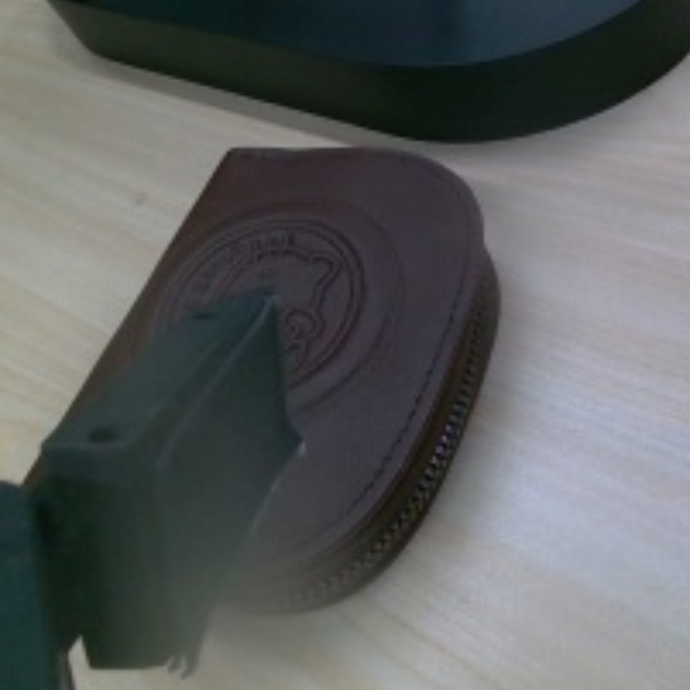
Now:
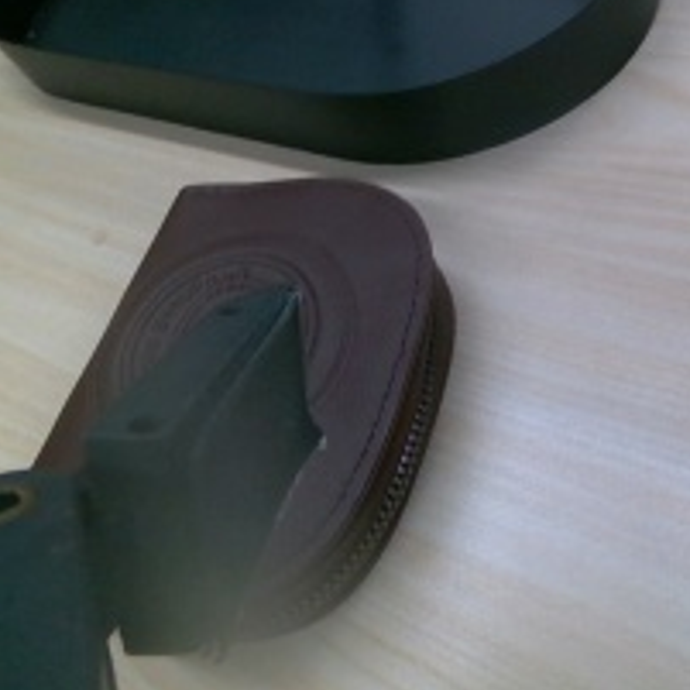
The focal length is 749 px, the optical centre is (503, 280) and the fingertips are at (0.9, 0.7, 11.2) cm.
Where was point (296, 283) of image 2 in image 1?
[340, 253]
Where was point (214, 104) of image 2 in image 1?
[266, 70]
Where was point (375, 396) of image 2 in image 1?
[419, 372]
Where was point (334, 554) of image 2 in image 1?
[367, 532]
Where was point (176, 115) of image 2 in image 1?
[226, 81]
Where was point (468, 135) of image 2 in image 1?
[522, 117]
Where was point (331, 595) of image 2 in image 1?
[350, 580]
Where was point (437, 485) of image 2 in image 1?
[474, 470]
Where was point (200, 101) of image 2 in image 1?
[252, 66]
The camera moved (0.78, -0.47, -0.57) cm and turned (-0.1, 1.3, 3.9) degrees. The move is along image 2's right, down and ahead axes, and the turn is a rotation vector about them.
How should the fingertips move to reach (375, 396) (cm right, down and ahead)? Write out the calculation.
In image 1: (419, 372)
Lens distortion: small
Corrected for the turn = (419, 372) rotated by (0.1, -1.3, -3.9) degrees = (408, 377)
Parallax in x = 408 − 375 = 33 px
Pixels from centre = 408 − 503 = -95 px
Depth = (focal length × move right − pixels from centre × move ahead) / parallax = (749 × 0.78 − (-95) × (-0.57)) / 33 = (584.22 − 54.15) / 33 = 530.07 / 33 = 16.1 cm
Right of the camera = (x − centre x) × depth / focal length = (375 − 503) × 16.1 / 749 = -2.8 cm
Down from the camera = (y − centre y) × depth / focal length = (396 − 280) × 16.1 / 749 = 2.5 cm
From the fingertips = (right, down, depth) − fingertips = (-2.8, 2.5, 16.1) − (0.9, 0.7, 11.2) = (-3.7, 1.8, 4.9) cm
If I closed now, would that point be between the fingertips? no
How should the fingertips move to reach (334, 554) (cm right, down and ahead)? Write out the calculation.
In image 1: (367, 532)
Lens distortion: small
Corrected for the turn = (367, 532) rotated by (0.1, -1.3, -3.9) degrees = (367, 541)
Parallax in x = 367 − 334 = 33 px
Pixels from centre = 367 − 503 = -136 px
Depth = (focal length × move right − pixels from centre × move ahead) / parallax = (749 × 0.78 − (-136) × (-0.57)) / 33 = (584.22 − 77.52) / 33 = 506.7 / 33 = 15.4 cm
Right of the camera = (x − centre x) × depth / focal length = (334 − 503) × 15.4 / 749 = -3.5 cm
Down from the camera = (y − centre y) × depth / focal length = (554 − 280) × 15.4 / 749 = 5.6 cm
From the fingertips = (right, down, depth) − fingertips = (-3.5, 5.6, 15.4) − (0.9, 0.7, 11.2) = (-4.4, 4.9, 4.2) cm
If I closed now, would that point be between the fingertips? no
